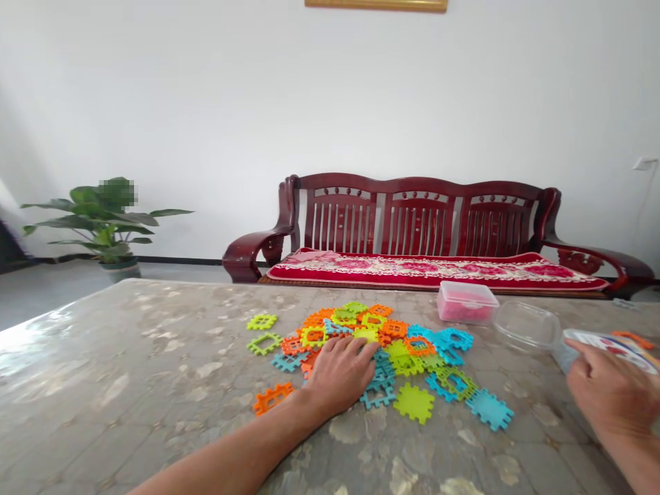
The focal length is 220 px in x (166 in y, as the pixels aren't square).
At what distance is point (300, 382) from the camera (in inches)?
14.56

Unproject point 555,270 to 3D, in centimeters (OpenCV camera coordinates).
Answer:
(126.6, 17.4, 101.0)

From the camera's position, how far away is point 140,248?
5.539 feet

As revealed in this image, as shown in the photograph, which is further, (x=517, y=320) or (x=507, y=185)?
(x=507, y=185)

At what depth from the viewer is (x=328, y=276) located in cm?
98.0

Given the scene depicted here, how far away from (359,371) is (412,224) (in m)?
1.200

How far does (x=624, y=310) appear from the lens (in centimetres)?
48.3

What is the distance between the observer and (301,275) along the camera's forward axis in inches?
39.69

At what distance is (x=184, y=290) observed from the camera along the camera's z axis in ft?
2.328

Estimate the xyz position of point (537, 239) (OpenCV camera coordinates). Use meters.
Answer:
(1.350, -0.065, 1.187)

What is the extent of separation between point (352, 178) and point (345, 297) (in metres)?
1.060

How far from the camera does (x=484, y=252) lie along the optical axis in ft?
4.207

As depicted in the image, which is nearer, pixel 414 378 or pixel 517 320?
pixel 414 378

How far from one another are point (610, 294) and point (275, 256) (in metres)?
1.648

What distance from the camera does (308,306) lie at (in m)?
0.580

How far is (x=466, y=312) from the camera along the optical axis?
46.5 centimetres

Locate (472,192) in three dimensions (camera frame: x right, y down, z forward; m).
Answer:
(0.897, -0.466, 1.216)

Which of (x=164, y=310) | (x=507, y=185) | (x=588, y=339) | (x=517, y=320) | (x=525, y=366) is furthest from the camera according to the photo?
(x=507, y=185)

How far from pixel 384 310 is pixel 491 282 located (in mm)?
682

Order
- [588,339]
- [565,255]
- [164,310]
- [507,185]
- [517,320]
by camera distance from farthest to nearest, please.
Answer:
[507,185], [565,255], [164,310], [517,320], [588,339]

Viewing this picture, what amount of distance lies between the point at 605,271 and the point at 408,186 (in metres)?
1.162

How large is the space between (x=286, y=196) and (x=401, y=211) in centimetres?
72.3

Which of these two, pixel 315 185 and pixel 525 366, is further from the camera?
pixel 315 185
